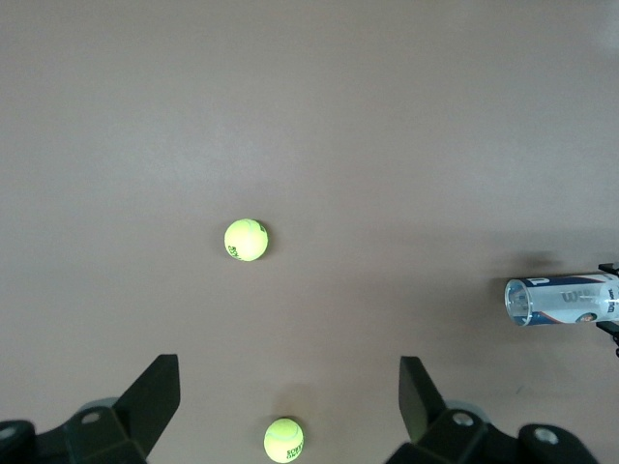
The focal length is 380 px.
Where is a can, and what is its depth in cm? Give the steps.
Location: (565, 302)
Opposite edges: (560, 275), (562, 323)
Apparent size = sqrt((562 - 560)^2 + (323 - 275)^2) = 48 px
True size ≈ 7.4 cm
Depth = focal length * true size / apparent size = 380 * 7.4 / 48 = 58.6 cm
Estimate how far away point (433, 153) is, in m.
0.611
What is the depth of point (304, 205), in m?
0.627
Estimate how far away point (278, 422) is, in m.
0.652
